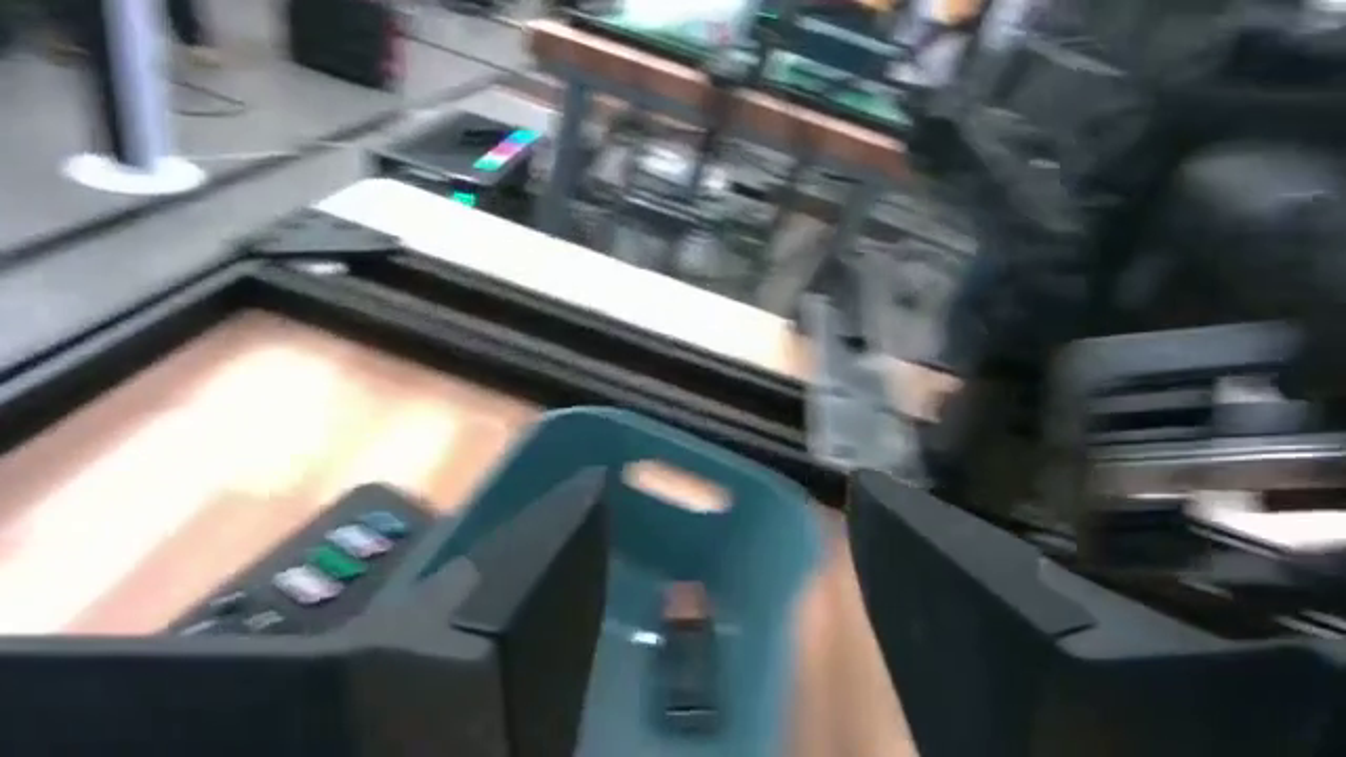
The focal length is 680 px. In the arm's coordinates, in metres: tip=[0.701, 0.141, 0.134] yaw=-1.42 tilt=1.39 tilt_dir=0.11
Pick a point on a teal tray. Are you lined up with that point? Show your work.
Teal tray: pixel (629, 474)
Spot straight below the gripper: below the picture
Offset right in the picture ~ -0.007 m
Offset up in the picture ~ 0.107 m
Picture right, in the arm's axes = (cos(yaw), sin(yaw)) = (cos(-1.42), sin(-1.42)) = (0.150, -0.989)
Picture up, in the arm's axes = (-sin(yaw), cos(yaw)) = (0.989, 0.150)
Move = offset right * picture right + offset up * picture up = -0.007 * (0.150, -0.989) + 0.107 * (0.989, 0.150) = (0.105, 0.023) m
Target = tip + move = (0.701, 0.141) + (0.105, 0.023) = (0.806, 0.164) m
Length of the move = sqrt(0.105**2 + 0.023**2) = 0.107 m
Lined up (within 0.02 m)? 0.107 >= 0.02, so no
